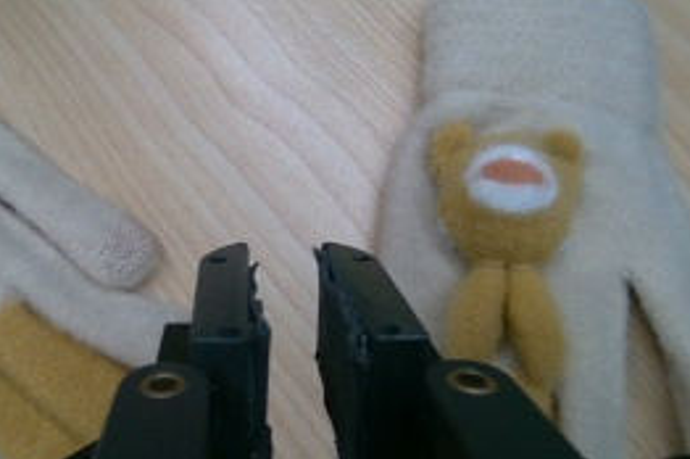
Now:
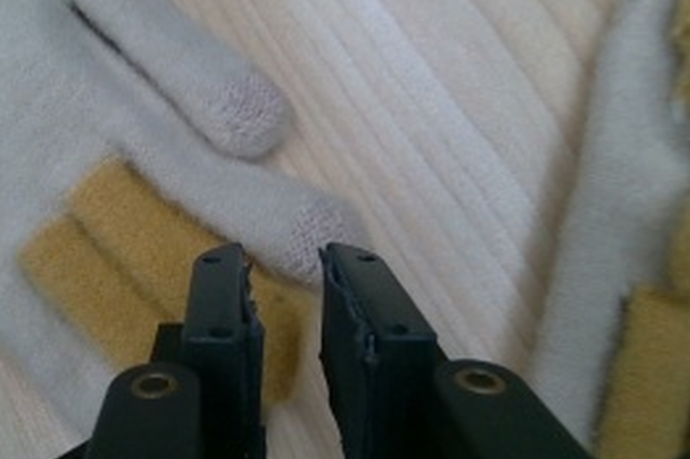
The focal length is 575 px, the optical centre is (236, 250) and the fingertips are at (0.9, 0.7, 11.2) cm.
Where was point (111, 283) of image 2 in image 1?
[15, 404]
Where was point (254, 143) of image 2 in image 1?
[127, 277]
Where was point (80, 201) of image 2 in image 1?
out of view
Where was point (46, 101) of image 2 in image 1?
out of view
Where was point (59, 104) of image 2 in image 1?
out of view
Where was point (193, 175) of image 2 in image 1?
[79, 307]
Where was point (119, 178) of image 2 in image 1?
[18, 315]
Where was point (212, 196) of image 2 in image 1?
[95, 323]
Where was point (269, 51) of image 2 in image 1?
[140, 200]
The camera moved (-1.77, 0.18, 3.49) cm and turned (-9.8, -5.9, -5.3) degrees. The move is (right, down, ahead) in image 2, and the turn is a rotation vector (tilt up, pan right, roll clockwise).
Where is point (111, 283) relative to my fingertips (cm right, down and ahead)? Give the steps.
Match in image 1: (15, 404)
Lens distortion: small
Corrected for the turn = (15, 404) rotated by (9.8, 5.9, 5.3) degrees = (78, 282)
Shift in x = 78 - 111 = -33 px
Pixels from centre = 78 - 236 = -158 px
Depth = (focal length * move right - pixels from centre * move ahead) / shift = (575 * (-1.77) - (-158) * 3.49) / (-33) = (-1017.75 - (-551.42)) / (-33) = -466.33 / (-33) = 14.1 cm
Right of the camera = (x - centre x) * depth / focal length = (111 - 236) * 14.1 / 575 = -3.1 cm
Down from the camera = (y - centre y) * depth / focal length = (283 - 250) * 14.1 / 575 = 0.8 cm
Offset = (right, down, depth) - fingertips = (-3.1, 0.8, 14.1) - (0.9, 0.7, 11.2) = (-4.0, 0.1, 2.9) cm
Would closing now pinch that exact spot? no
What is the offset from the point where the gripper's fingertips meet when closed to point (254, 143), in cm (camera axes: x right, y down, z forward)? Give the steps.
Match in image 1: (127, 277)
Lens distortion: small
Corrected for the turn = (127, 277) rotated by (9.8, 5.9, 5.3) degrees = (189, 171)
Shift in x = 189 - 254 = -65 px
Pixels from centre = 189 - 236 = -47 px
Depth = (focal length * move right - pixels from centre * move ahead) / shift = (575 * (-1.77) - (-47) * 3.49) / (-65) = (-1017.75 - (-164.03)) / (-65) = -853.72 / (-65) = 13.1 cm
Right of the camera = (x - centre x) * depth / focal length = (254 - 236) * 13.1 / 575 = 0.4 cm
Down from the camera = (y - centre y) * depth / focal length = (143 - 250) * 13.1 / 575 = -2.4 cm
Offset = (right, down, depth) - fingertips = (0.4, -2.4, 13.1) - (0.9, 0.7, 11.2) = (-0.5, -3.1, 1.9) cm
Would closing now pinch that exact spot? no
